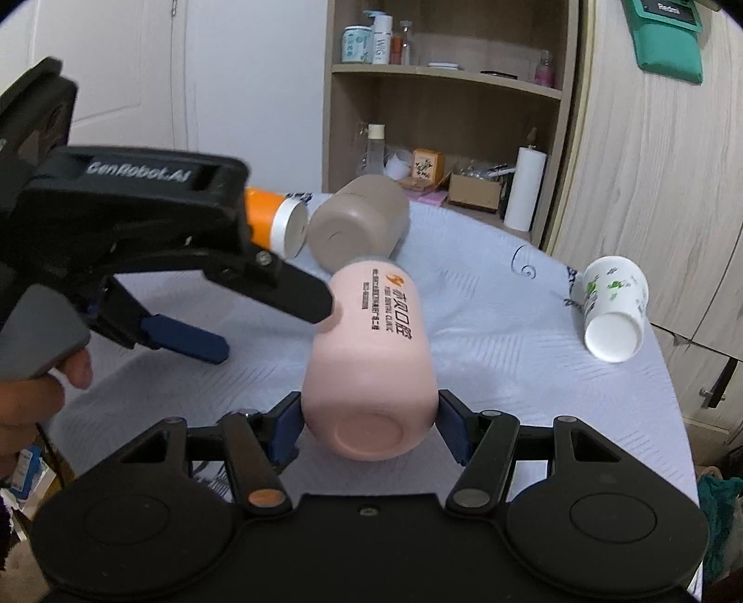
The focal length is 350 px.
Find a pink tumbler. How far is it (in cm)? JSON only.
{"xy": [370, 392], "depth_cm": 11.3}
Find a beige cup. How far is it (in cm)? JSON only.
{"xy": [365, 218], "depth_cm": 26.2}
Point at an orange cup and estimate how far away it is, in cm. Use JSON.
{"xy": [277, 218], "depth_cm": 29.1}
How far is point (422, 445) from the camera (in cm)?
16.9
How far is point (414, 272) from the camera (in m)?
0.317
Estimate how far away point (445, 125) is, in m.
0.793
